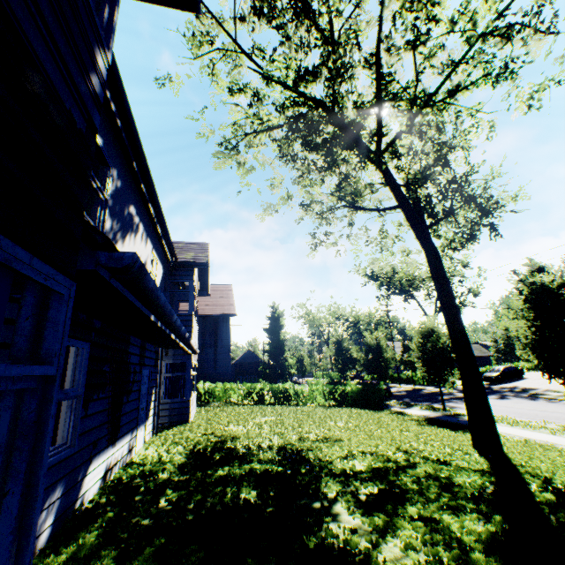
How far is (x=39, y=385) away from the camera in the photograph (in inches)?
60.0

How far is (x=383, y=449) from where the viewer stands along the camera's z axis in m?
8.38

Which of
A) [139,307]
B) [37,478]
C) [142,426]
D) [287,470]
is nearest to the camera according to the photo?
[37,478]

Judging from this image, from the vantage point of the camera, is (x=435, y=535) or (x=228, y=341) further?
(x=228, y=341)

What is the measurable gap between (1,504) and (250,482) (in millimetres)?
4921

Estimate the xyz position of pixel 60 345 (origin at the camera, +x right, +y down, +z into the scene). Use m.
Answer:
(-1.29, 0.37, 1.64)

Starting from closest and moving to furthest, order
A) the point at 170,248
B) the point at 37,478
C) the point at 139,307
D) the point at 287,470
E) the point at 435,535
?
the point at 37,478, the point at 139,307, the point at 435,535, the point at 287,470, the point at 170,248

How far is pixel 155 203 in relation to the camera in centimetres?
816

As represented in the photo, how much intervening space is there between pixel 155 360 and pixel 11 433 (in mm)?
9561

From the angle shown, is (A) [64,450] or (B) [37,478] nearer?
(B) [37,478]

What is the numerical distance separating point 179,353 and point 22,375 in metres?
11.3

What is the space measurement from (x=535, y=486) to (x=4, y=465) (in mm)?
8466

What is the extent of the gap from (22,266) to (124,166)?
244 inches

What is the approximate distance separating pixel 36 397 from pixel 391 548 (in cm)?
421

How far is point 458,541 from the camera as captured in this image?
3.49 m

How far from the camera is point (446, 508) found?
4.37m

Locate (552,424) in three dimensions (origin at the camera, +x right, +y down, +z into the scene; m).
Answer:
(13.05, 6.86, 13.67)

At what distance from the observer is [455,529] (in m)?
3.85

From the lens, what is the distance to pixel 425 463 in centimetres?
678

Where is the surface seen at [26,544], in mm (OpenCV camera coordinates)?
(-1244, 1269, 1370)

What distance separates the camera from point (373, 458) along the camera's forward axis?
23.4 ft

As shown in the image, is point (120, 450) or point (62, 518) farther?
point (120, 450)

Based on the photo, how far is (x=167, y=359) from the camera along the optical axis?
11.7 meters
